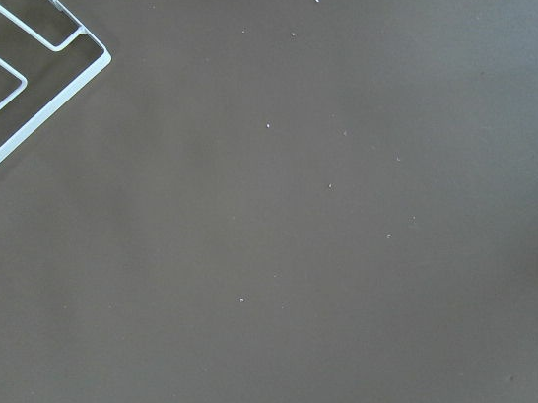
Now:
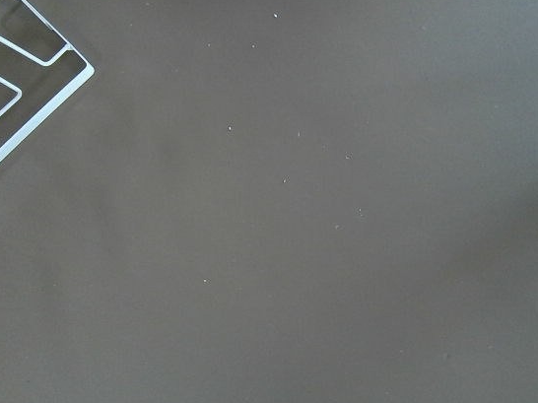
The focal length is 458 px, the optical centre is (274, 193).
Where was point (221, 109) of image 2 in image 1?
[257, 104]
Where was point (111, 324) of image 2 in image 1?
[134, 352]
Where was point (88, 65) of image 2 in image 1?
[105, 52]
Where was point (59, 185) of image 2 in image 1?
[71, 190]
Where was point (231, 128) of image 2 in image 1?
[269, 125]
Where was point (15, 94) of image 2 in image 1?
[19, 82]
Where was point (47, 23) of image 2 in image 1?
[57, 2]
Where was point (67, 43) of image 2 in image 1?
[81, 26]
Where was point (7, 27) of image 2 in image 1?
[9, 5]
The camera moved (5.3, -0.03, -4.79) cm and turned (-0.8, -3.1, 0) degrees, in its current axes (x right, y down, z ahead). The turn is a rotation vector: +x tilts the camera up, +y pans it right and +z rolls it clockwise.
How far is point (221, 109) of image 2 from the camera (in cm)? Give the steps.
In image 1: (257, 104)
Lens distortion: small
Corrected for the turn = (257, 104) rotated by (0.8, 3.1, 0) degrees = (282, 97)
Shift in x = 282 − 221 = 61 px
Pixels from centre = 282 − 274 = 8 px
Depth = (focal length × move right − pixels from centre × move ahead) ÷ shift = (458 × 5.3 − 8 × (-4.79)) ÷ 61 = (2427.4 − (-38.32)) ÷ 61 = 2465.72 ÷ 61 = 40.4 cm
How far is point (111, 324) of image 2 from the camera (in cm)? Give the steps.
In image 1: (134, 352)
Lens distortion: small
Corrected for the turn = (134, 352) rotated by (0.8, 3.1, 0) degrees = (161, 343)
Shift in x = 161 − 111 = 50 px
Pixels from centre = 161 − 274 = -113 px
Depth = (focal length × move right − pixels from centre × move ahead) ÷ shift = (458 × 5.3 − (-113) × (-4.79)) ÷ 50 = (2427.4 − 541.27) ÷ 50 = 1886.13 ÷ 50 = 37.7 cm
